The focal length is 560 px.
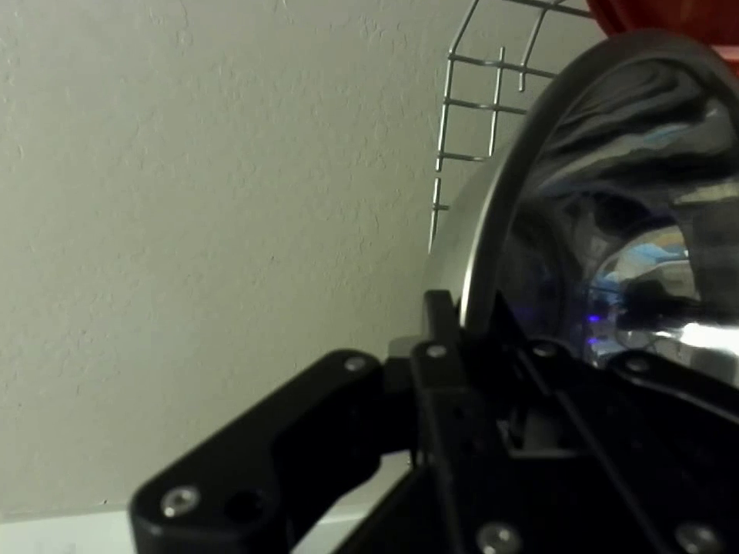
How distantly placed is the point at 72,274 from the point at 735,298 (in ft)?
1.537

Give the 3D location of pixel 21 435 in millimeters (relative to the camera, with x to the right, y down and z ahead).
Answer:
(-295, 135, 475)

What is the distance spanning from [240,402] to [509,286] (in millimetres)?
380

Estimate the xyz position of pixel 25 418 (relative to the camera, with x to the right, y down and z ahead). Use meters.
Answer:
(-0.291, 0.120, 0.475)

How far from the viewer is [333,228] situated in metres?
0.553

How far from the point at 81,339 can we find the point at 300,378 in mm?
437

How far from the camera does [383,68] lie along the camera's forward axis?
55.1 cm

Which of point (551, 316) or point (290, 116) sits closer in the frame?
point (551, 316)

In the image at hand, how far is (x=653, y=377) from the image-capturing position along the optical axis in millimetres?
118

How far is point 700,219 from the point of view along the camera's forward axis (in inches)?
9.04

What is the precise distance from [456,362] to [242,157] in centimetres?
43.3

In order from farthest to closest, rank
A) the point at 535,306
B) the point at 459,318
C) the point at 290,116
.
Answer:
the point at 290,116, the point at 535,306, the point at 459,318

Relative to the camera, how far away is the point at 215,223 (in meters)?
0.514

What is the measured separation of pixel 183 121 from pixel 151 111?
27 mm

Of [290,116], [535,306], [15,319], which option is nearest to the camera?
[535,306]

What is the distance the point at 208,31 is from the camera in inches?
19.26

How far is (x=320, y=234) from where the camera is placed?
21.62 inches

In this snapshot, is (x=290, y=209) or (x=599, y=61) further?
(x=290, y=209)

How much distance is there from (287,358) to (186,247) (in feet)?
0.466

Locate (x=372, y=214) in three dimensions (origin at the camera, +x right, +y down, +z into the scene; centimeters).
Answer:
(0.2, -6.3, 56.5)

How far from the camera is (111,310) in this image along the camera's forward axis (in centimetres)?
49.0

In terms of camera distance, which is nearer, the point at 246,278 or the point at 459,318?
the point at 459,318

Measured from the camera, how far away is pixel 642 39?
0.170 m
